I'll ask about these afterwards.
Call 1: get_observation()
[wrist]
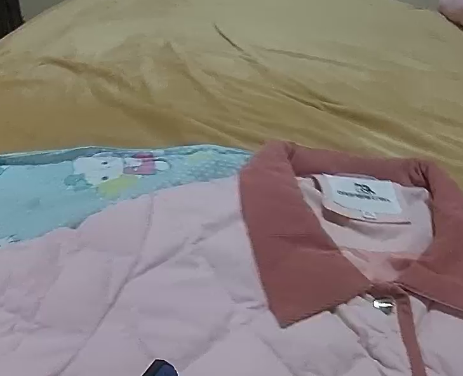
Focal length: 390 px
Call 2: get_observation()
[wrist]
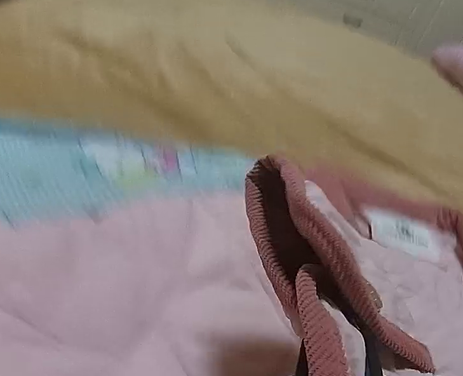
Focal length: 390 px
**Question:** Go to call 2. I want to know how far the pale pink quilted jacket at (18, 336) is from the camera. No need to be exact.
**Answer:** Around 18 cm.

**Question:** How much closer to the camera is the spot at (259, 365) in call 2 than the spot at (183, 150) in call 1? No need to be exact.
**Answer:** 24 cm.

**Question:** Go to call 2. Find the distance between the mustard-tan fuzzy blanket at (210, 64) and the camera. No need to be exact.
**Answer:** Around 64 cm.

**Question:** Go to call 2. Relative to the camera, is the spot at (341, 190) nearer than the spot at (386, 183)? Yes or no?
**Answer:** Yes.

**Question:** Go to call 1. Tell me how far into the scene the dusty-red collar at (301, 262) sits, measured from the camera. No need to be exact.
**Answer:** Around 29 cm.

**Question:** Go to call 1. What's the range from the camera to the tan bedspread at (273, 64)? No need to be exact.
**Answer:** Around 67 cm.

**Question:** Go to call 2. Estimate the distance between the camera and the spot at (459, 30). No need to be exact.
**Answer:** Around 210 cm.

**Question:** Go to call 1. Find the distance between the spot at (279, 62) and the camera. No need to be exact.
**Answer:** Around 68 cm.

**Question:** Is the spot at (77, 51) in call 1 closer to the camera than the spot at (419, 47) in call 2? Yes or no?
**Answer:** Yes.

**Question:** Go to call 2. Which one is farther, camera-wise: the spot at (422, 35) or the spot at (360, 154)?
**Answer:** The spot at (422, 35).

